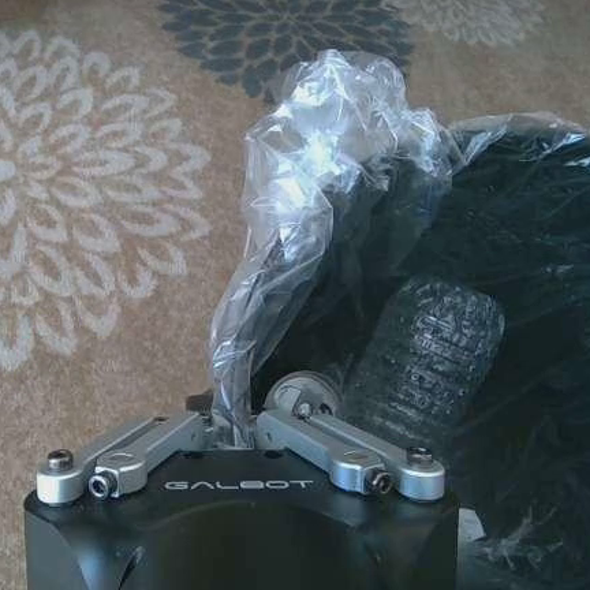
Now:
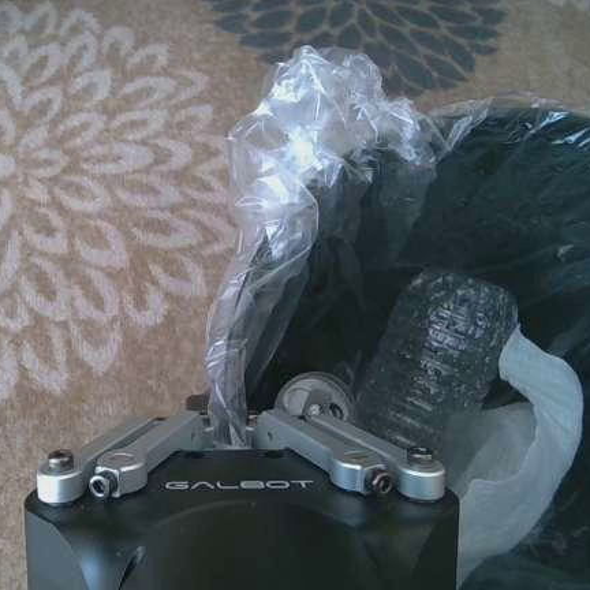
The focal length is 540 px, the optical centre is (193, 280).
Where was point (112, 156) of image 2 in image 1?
[99, 161]
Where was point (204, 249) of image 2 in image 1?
[182, 236]
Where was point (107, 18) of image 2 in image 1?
[85, 44]
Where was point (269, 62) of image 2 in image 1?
[228, 82]
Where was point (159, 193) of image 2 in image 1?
[141, 191]
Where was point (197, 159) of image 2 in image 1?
[171, 163]
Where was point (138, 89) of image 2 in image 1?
[117, 105]
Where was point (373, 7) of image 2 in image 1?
[308, 39]
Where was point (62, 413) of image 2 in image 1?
[73, 370]
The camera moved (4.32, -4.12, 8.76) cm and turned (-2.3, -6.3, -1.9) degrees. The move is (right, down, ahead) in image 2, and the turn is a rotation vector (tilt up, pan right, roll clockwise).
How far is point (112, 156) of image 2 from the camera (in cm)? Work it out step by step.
Same point in image 1: (99, 161)
Lens distortion: small
Corrected for the turn = (99, 161) rotated by (2.3, 6.3, 1.9) degrees = (163, 138)
Parallax in x = 163 - 112 = 51 px
Pixels from centre = 163 - 193 = -30 px
Depth = (focal length × move right - pixels from centre × move ahead) / parallax = (540 × 4.32 - (-30) × 8.76) / 51 = (2332.8 - (-262.8)) / 51 = 2595.6 / 51 = 50.9 cm
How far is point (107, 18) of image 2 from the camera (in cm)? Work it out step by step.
Same point in image 1: (85, 44)
Lens distortion: small
Corrected for the turn = (85, 44) rotated by (2.3, 6.3, 1.9) degrees = (152, 19)
Parallax in x = 152 - 107 = 45 px
Pixels from centre = 152 - 193 = -41 px
Depth = (focal length × move right - pixels from centre × move ahead) / parallax = (540 × 4.32 - (-41) × 8.76) / 45 = (2332.8 - (-359.16)) / 45 = 2691.96 / 45 = 59.8 cm
